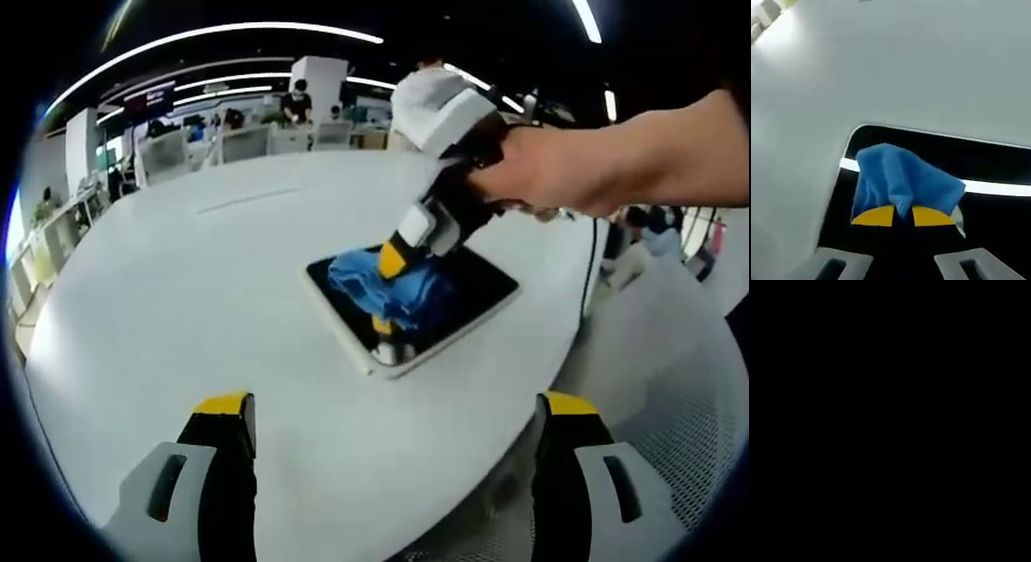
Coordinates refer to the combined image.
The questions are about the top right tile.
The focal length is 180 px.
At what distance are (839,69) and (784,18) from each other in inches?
20.36

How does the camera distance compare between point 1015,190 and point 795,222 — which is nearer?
point 1015,190

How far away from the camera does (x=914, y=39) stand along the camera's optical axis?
0.211m

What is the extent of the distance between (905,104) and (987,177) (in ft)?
0.343

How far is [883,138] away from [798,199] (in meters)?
0.113

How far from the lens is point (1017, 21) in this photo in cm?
18.8

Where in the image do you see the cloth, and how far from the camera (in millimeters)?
(902, 181), 118 millimeters

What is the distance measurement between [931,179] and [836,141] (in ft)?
0.343

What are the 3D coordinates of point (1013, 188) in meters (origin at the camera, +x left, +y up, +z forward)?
(-0.099, -0.042, 0.115)

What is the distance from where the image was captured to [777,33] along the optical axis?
1.268 feet

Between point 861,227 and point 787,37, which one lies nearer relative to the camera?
point 861,227

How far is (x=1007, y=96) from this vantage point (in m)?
0.150

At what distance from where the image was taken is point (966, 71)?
0.172 meters

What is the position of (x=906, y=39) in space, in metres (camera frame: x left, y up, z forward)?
(-0.021, 0.137, 0.214)

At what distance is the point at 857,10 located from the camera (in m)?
0.293

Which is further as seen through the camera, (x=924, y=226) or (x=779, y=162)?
(x=779, y=162)

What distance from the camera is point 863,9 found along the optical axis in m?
0.288

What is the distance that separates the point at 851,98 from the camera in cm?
19.5
